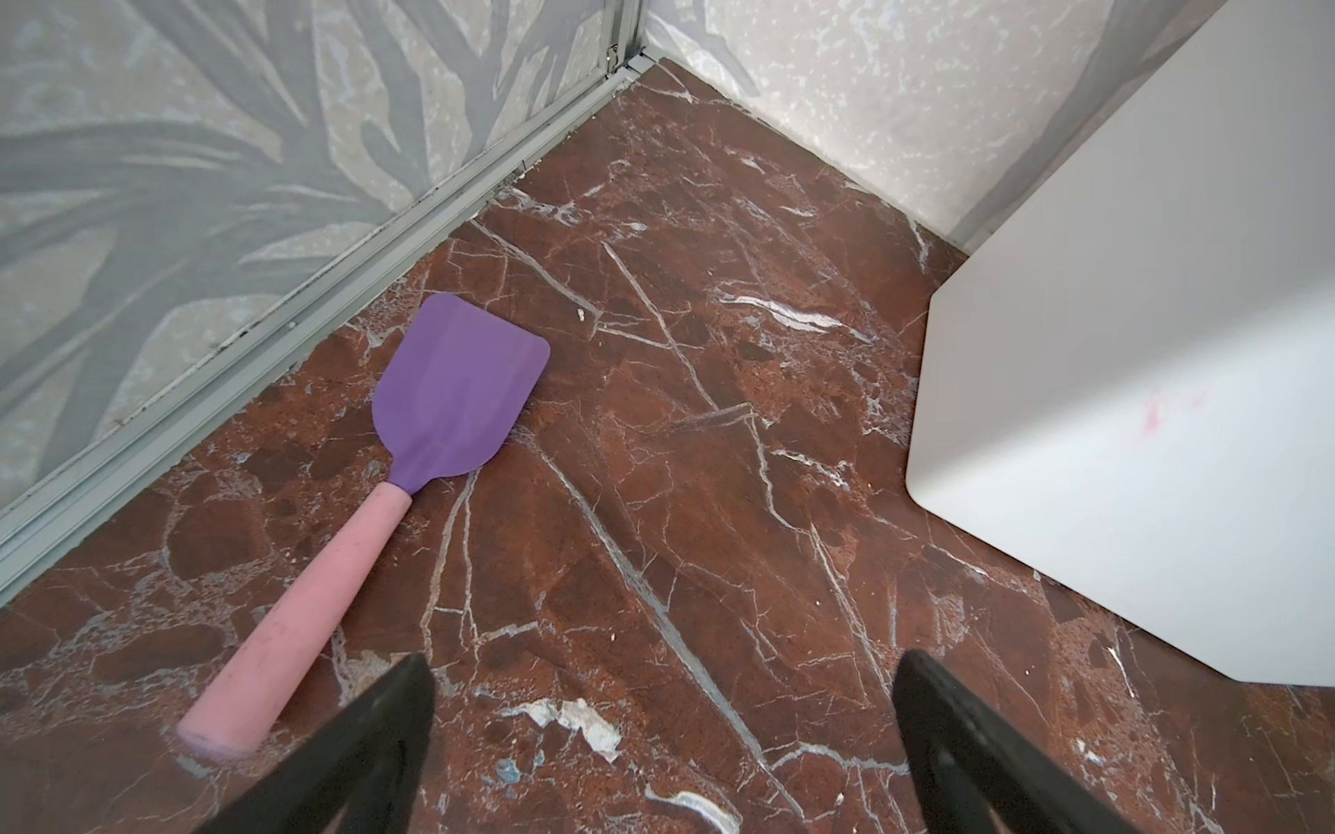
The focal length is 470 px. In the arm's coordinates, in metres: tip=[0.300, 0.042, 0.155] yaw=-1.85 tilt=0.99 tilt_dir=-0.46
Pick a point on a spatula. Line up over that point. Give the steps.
Spatula: at (466, 366)
Going straight down, the gripper lands at: (577, 687)
Error right in the picture ≈ -0.073 m
Error up in the picture ≈ 0.141 m
Picture right, in the arm's axes = (cos(yaw), sin(yaw)) = (cos(-1.85), sin(-1.85)) = (-0.276, -0.961)
Picture up, in the arm's axes = (-sin(yaw), cos(yaw)) = (0.961, -0.276)
Move = error right * picture right + error up * picture up = -0.073 * (-0.276, -0.961) + 0.141 * (0.961, -0.276) = (0.156, 0.031) m
Target = tip + move = (0.300, 0.042) + (0.156, 0.031) = (0.456, 0.073) m
Length of the move = sqrt(0.156^2 + 0.031^2) = 0.159 m
Lined up already (within 0.02 m)? 0.159 >= 0.02, so no
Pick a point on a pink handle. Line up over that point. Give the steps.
Pink handle: at (229, 719)
Going straight down, the gripper lands at: (577, 687)
Error right in the picture ≈ -0.123 m
Error up in the picture ≈ -0.008 m
Picture right, in the arm's axes = (cos(yaw), sin(yaw)) = (cos(-1.85), sin(-1.85)) = (-0.276, -0.961)
Picture up, in the arm's axes = (-sin(yaw), cos(yaw)) = (0.961, -0.276)
Move = error right * picture right + error up * picture up = -0.123 * (-0.276, -0.961) + (-0.008) * (0.961, -0.276) = (0.026, 0.120) m
Target = tip + move = (0.300, 0.042) + (0.026, 0.120) = (0.326, 0.162) m
Length of the move = sqrt(0.026^2 + 0.120^2) = 0.123 m
Lined up already (within 0.02 m)? 0.123 >= 0.02, so no
